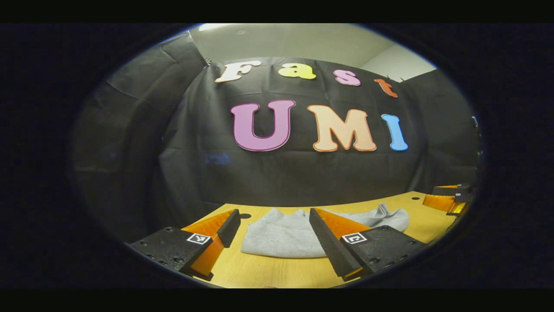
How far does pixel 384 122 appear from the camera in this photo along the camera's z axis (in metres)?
0.603

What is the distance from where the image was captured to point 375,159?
1.930 feet

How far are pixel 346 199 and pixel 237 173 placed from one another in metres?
0.578

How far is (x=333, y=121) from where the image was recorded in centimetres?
66.0

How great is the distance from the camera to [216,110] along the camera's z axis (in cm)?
67.8

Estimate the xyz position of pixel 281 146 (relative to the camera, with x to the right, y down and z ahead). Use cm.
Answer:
(1.5, -7.8, 67.8)

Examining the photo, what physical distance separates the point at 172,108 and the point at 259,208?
815mm

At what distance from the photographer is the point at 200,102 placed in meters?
0.669

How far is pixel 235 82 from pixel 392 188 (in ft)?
3.749

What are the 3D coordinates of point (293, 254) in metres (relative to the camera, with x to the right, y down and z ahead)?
(0.034, 0.235, 0.237)

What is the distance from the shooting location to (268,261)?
0.744ft

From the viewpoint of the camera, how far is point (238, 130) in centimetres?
67.7

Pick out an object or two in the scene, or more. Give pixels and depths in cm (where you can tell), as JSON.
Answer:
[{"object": "black cloth wall", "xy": [281, 173], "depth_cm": 68.6}, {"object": "wooden table", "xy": [277, 273]}, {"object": "grey garment", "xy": [281, 234]}]

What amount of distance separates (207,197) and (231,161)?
0.849 ft

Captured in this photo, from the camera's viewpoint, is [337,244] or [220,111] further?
[220,111]

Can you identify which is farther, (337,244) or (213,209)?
(213,209)

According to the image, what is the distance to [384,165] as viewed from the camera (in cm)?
56.7
